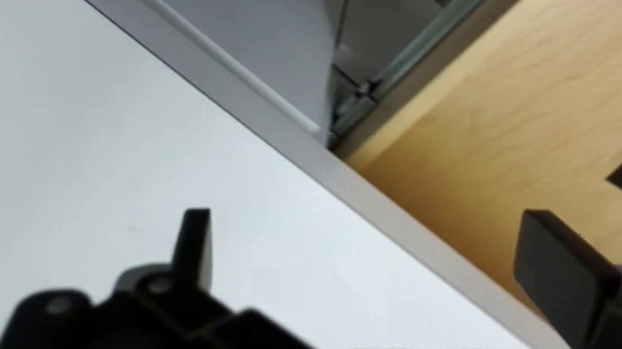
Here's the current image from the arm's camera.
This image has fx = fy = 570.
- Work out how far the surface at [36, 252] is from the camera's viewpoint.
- 35.3 cm
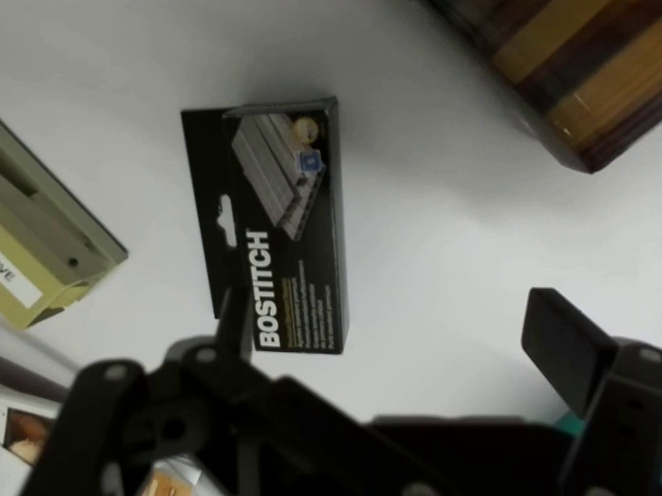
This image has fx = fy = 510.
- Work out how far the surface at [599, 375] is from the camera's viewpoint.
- 12.9 cm
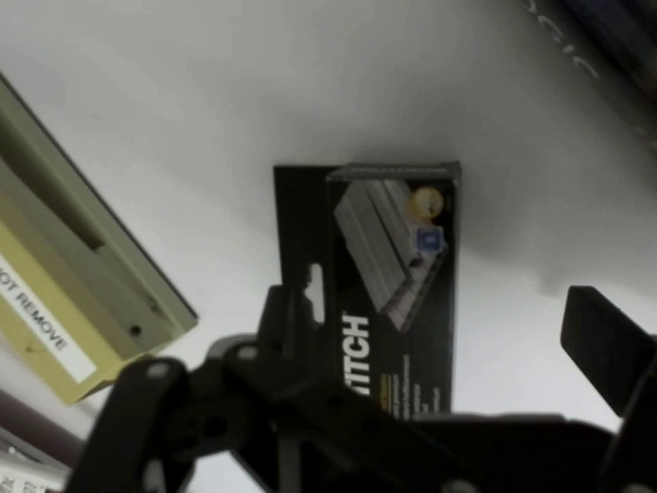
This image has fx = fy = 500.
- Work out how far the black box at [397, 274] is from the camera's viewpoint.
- 16.7 cm
